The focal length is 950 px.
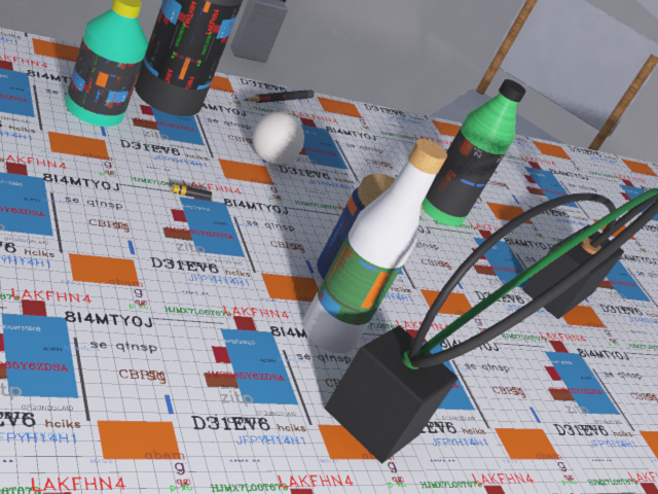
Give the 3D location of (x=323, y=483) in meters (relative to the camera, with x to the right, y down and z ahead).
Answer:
(-0.005, 0.200, 0.803)

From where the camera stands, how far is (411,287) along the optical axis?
1087 millimetres

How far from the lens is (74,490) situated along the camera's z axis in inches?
27.52

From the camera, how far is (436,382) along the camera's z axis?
2.725 ft

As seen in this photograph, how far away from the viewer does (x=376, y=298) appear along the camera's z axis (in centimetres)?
90.8

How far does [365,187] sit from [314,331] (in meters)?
0.156

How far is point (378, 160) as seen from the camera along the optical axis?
1.295m

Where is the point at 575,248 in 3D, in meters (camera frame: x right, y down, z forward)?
(0.298, 0.002, 1.154)

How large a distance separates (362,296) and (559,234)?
1.753 feet

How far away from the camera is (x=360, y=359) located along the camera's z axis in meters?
0.831

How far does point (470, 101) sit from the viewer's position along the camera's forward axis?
283.5cm

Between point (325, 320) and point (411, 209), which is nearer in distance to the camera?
point (411, 209)

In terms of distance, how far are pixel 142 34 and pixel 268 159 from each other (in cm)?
21.0

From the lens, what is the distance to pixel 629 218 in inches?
44.60

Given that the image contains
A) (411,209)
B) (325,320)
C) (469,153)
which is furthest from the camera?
(469,153)

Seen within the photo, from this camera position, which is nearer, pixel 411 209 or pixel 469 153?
pixel 411 209

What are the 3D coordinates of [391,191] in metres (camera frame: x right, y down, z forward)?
(0.056, -0.050, 0.861)

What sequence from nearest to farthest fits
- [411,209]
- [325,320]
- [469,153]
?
[411,209], [325,320], [469,153]

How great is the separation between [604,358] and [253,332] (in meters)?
0.459

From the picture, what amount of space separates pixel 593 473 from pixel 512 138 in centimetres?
42.2

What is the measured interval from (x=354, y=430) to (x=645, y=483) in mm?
337

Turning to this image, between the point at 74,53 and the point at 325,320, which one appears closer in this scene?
the point at 325,320

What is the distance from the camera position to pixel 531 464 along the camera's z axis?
0.931 meters
